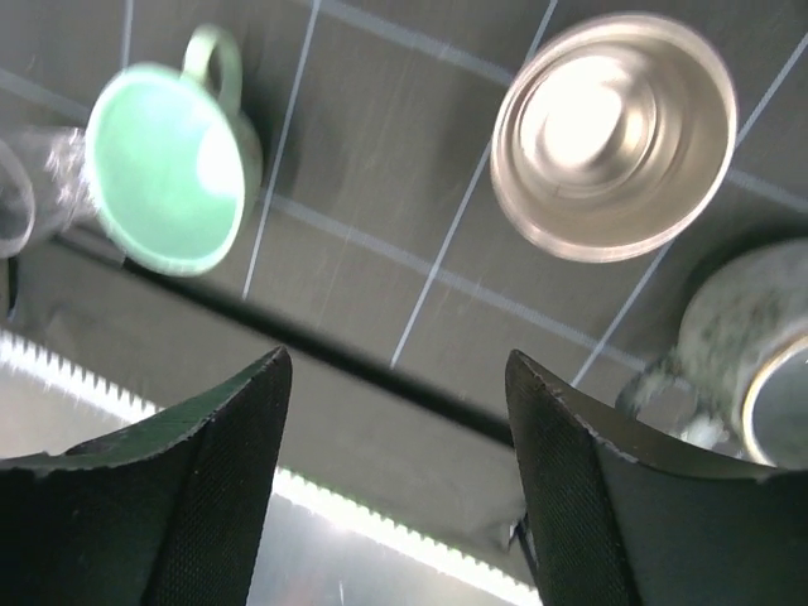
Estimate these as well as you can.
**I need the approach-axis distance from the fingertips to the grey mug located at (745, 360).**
It's 0.8 inches.

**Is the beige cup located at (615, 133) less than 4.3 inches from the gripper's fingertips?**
no

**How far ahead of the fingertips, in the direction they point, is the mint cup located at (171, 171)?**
Roughly 6.0 inches ahead of the tips.

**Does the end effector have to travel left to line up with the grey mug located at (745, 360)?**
no

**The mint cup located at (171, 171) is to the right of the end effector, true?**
no

